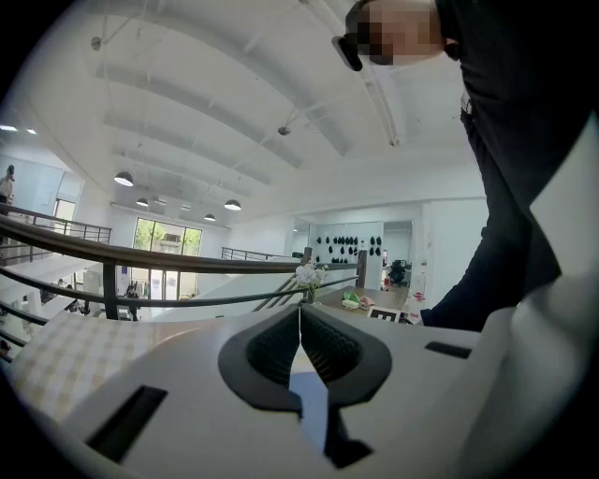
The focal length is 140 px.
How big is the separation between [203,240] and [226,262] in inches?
266.47

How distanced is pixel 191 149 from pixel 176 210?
3051mm

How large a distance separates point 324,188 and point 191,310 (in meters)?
3.636

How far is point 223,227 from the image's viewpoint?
255.20 inches

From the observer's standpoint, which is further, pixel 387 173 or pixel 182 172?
pixel 182 172

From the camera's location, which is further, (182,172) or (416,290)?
(182,172)

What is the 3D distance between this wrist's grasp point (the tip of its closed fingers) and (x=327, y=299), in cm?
115.4

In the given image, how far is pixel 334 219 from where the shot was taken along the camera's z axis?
15.710ft

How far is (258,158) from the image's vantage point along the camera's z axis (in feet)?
12.280

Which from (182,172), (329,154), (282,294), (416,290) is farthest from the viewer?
(182,172)

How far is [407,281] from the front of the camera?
475.0 centimetres

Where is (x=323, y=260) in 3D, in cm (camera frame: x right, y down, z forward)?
(96.4, 90.0, 525.7)

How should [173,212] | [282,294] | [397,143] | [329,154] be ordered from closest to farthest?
[282,294]
[397,143]
[329,154]
[173,212]

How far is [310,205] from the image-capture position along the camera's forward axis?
3.634m

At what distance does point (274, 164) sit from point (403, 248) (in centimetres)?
575.1

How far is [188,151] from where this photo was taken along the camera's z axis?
2941 millimetres

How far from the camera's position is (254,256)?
524.1 centimetres

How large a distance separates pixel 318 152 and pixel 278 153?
40.90 inches

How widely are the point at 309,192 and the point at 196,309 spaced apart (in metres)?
3.549

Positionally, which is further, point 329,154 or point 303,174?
point 303,174

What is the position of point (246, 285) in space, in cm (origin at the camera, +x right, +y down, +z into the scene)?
(-91.4, 87.9, 238.1)

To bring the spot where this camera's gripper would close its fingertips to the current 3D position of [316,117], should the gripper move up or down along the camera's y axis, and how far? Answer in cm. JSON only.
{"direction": "up", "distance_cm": 234.5}

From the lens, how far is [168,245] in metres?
5.363

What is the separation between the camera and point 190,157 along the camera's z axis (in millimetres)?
3371

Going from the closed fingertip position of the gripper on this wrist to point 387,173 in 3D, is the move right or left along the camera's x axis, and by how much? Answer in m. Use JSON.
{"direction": "right", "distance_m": 1.778}

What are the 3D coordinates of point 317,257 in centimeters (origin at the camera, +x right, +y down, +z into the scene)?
(77.6, 81.9, 544.8)

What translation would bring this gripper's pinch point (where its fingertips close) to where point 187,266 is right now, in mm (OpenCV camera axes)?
(-535, 88, 464)
